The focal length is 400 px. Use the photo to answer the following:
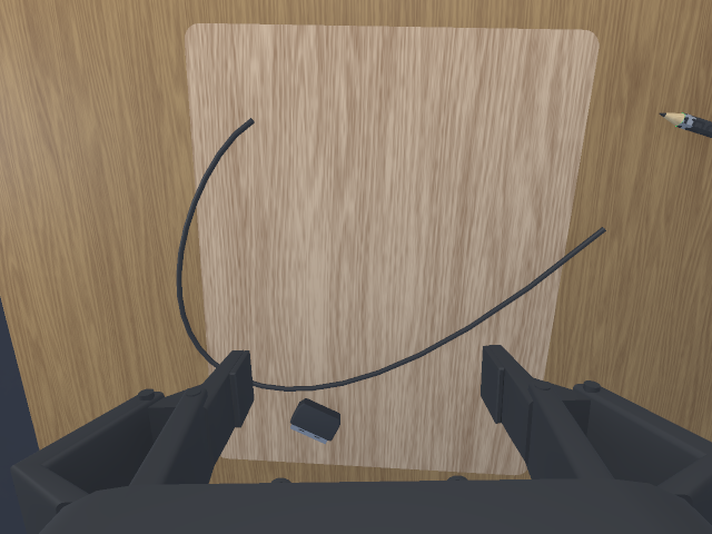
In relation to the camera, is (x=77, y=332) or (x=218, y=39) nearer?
(x=218, y=39)

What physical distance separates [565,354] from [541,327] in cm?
3.3

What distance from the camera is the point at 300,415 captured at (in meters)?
0.334

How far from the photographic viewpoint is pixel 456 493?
67mm

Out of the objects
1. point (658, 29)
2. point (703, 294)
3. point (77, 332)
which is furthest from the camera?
point (77, 332)

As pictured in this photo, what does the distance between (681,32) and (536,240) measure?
16.0cm

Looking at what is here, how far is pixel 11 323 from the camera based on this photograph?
339mm

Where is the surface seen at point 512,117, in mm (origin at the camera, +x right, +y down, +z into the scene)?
(109, -104, 277)

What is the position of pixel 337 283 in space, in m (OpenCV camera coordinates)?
(-0.014, 0.013, 0.314)

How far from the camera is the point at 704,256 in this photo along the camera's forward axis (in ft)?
0.977

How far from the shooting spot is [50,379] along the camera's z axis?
0.351 meters

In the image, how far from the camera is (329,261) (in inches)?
12.19

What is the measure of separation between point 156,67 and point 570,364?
0.387 meters

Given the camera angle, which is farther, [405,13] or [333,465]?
[333,465]

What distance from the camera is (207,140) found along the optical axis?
291 mm

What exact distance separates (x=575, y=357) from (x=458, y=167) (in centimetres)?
18.2

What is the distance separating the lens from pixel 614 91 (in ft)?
0.893
